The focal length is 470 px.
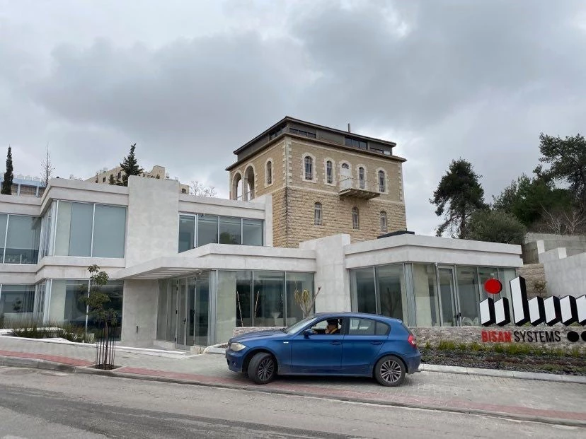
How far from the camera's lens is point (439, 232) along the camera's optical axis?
4659 centimetres

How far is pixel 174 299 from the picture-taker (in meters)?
19.5

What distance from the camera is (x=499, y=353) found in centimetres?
1284

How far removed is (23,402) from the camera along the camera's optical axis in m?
7.62

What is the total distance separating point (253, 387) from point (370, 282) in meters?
9.91

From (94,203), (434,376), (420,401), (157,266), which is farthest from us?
(94,203)

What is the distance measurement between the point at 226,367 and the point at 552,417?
274 inches

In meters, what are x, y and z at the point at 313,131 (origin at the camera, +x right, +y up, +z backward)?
(1.33, 5.65, -29.72)

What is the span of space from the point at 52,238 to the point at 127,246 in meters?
3.15

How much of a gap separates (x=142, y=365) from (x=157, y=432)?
6016 millimetres

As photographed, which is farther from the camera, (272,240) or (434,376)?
(272,240)

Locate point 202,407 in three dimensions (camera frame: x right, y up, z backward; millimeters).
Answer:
(-1462, -3050, -7539)

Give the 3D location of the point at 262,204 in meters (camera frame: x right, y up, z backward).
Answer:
(-1.71, 0.85, -26.48)

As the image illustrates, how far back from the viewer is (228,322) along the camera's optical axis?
16.9 meters

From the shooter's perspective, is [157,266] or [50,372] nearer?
[50,372]

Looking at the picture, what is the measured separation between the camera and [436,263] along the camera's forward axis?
56.8 ft

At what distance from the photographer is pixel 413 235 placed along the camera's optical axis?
1692cm

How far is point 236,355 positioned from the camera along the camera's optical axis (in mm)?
9492

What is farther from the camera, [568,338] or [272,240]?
[272,240]

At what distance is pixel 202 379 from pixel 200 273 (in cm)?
794

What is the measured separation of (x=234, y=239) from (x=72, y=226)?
7876mm

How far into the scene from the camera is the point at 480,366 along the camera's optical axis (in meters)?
11.5

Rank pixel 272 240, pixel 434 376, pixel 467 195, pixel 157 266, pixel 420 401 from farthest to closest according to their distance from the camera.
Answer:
pixel 467 195 > pixel 272 240 > pixel 157 266 > pixel 434 376 > pixel 420 401
